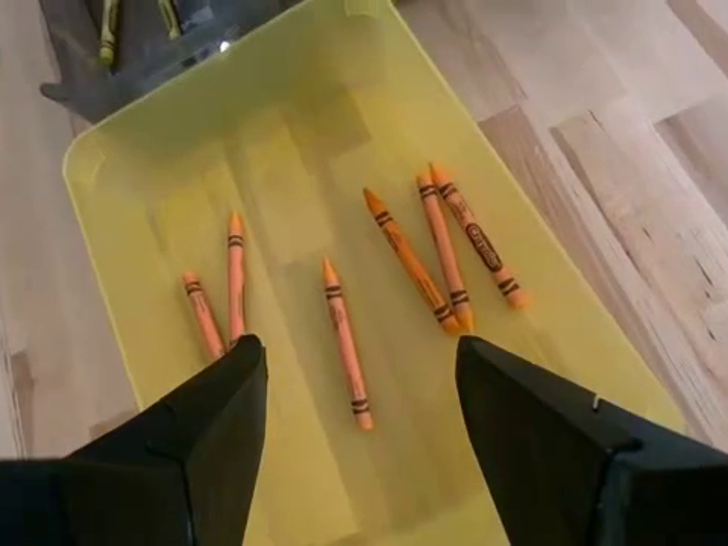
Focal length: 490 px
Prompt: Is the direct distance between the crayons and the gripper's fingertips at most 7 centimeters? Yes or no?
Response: No

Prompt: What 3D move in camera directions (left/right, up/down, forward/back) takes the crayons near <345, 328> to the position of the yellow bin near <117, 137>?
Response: Left by 13.0 centimeters / up by 10.8 centimeters / forward by 2.0 centimeters

